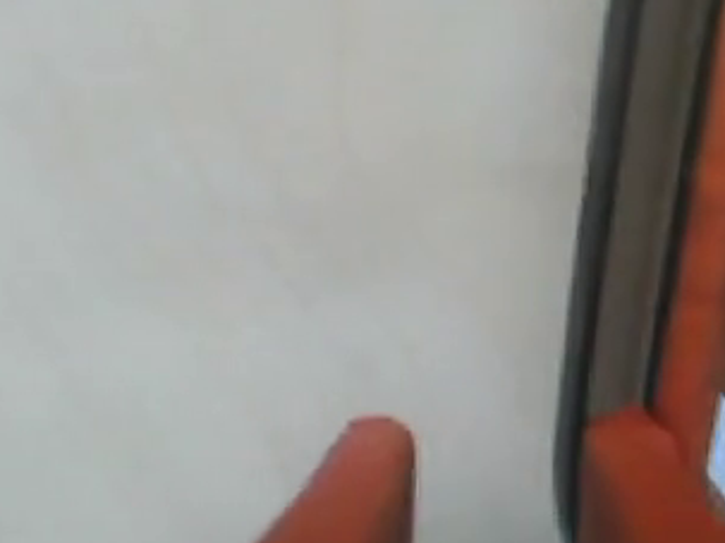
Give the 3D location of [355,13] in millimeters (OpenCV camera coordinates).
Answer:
(-1, -31, 142)

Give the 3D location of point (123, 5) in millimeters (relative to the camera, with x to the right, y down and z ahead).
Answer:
(-28, -31, 142)

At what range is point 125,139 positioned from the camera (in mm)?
151

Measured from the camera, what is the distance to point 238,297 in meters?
0.163

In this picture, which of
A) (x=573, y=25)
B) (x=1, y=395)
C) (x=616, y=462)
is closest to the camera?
(x=616, y=462)

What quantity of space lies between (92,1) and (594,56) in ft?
0.199

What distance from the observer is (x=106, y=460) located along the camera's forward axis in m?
0.176

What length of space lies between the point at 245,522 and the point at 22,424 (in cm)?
3.5

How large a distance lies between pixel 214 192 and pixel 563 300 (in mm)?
50

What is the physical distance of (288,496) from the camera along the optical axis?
0.595 feet

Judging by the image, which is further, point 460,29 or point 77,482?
point 77,482

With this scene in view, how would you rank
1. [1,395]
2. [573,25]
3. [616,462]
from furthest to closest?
1. [1,395]
2. [573,25]
3. [616,462]

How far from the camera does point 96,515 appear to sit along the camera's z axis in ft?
0.594

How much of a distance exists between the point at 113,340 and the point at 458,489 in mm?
56

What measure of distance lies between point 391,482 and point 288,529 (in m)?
0.011

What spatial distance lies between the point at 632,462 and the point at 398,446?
0.021 metres

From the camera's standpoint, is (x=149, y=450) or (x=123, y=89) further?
(x=149, y=450)

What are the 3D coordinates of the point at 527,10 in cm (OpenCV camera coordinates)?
(2.0, -3.2, 14.2)

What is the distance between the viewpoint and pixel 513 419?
0.175m

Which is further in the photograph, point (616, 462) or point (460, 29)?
point (460, 29)

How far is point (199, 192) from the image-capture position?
15.5 cm

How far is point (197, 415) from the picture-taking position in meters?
0.173

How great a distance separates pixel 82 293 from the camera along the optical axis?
0.162 metres
